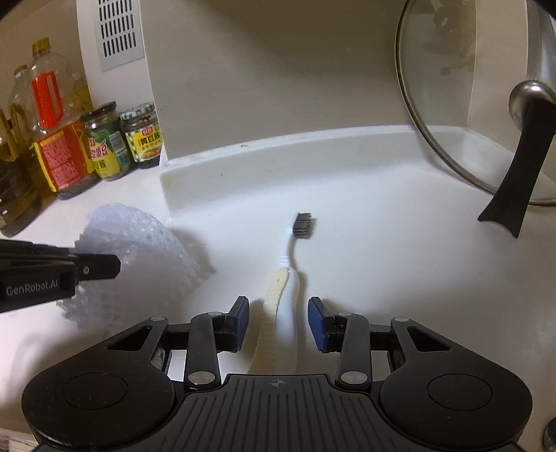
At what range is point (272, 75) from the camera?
0.707 feet

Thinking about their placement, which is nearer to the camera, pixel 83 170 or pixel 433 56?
pixel 433 56

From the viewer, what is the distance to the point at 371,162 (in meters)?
0.303

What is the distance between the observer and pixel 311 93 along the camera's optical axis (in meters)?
0.239

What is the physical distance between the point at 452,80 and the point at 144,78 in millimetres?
497

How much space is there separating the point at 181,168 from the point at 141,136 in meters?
0.180

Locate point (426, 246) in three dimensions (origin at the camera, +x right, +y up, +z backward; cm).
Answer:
(13.7, -0.5, -20.8)

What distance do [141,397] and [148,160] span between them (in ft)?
1.312

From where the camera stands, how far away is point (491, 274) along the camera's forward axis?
17.5 centimetres

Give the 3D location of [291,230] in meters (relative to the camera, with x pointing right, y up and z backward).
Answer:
(0.014, 0.009, -0.232)

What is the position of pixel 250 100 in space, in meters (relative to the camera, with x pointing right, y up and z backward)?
(-0.025, 0.136, -0.226)

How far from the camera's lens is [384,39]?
8.38 inches

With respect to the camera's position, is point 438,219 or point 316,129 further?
point 316,129

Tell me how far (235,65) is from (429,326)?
10.57 inches

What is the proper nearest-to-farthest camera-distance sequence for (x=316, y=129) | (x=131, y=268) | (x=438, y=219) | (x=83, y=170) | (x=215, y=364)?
1. (x=215, y=364)
2. (x=131, y=268)
3. (x=438, y=219)
4. (x=316, y=129)
5. (x=83, y=170)

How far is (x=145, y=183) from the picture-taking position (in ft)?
1.100

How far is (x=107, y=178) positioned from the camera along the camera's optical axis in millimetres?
355

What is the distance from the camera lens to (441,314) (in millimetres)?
157

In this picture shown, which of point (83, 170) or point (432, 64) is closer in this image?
point (432, 64)

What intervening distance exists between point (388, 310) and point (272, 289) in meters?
0.083

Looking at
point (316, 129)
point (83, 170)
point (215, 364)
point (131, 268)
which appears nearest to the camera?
point (215, 364)

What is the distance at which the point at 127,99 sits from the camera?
346 mm

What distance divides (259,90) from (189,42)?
8.5 cm
